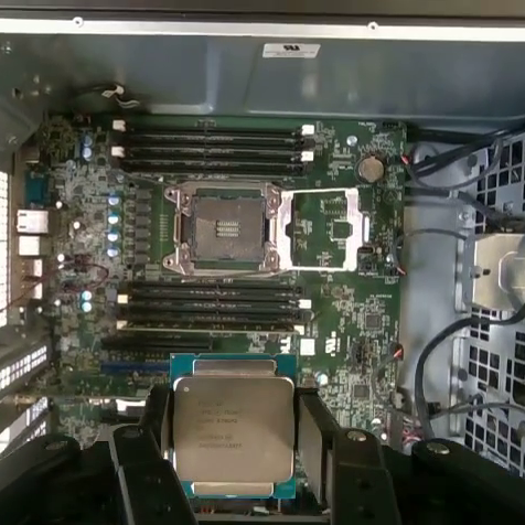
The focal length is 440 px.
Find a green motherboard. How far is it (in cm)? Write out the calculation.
Position in the image: (216, 234)
Edge pixels: (57, 279), (399, 281)
Span in the image = sqrt((399 - 57)^2 + (281 - 279)^2) = 342 px
Actual span: about 28.1 cm
Depth = focal length * actual span / span in the image = 440 * 28.1 / 342 = 36.2 cm
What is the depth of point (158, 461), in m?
0.097
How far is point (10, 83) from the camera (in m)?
0.255
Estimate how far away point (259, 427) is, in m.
0.155
